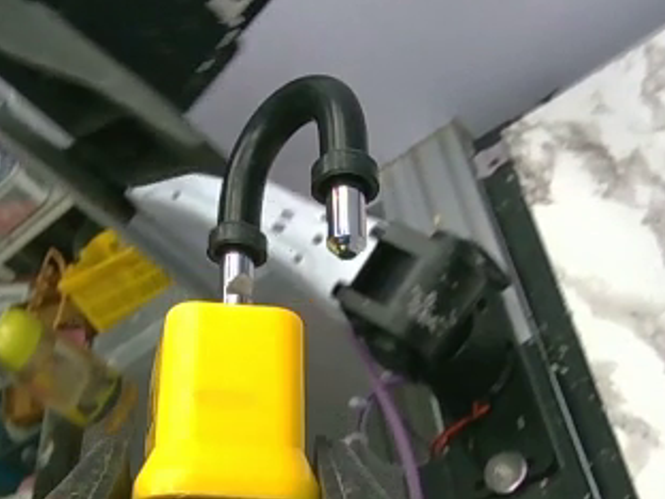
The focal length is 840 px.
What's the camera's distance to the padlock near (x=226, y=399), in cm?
Approximately 12.2 centimeters.
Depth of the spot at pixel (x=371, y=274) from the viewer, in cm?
I'd estimate 54.8 centimeters.
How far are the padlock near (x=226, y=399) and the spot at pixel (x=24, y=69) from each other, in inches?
roughly 6.1 inches
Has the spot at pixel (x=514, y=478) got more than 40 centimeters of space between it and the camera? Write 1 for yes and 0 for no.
1
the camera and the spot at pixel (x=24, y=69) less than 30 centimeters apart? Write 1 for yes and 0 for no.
1
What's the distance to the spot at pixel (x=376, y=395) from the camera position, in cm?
Close to 66.4 centimeters.
